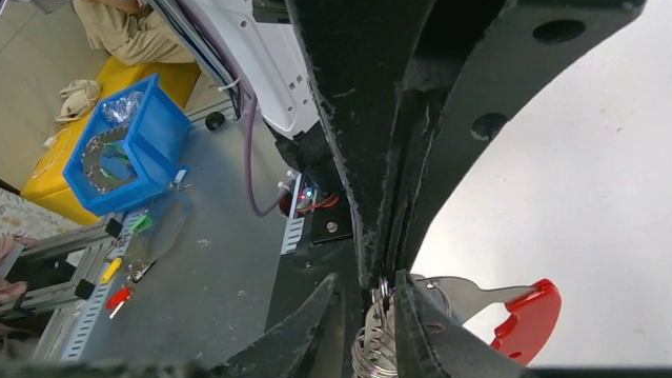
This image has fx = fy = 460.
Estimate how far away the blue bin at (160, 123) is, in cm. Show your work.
True span ≈ 24.5 cm
Edge pixels: (68, 183), (185, 115)
Apparent span = √((185 − 68)² + (183 − 115)²) = 135 px
Depth = focal length × true span ÷ apparent span = 460 × 24.5 ÷ 135 = 83.5 cm
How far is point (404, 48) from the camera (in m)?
0.077
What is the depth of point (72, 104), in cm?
253.7
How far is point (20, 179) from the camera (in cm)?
236.6
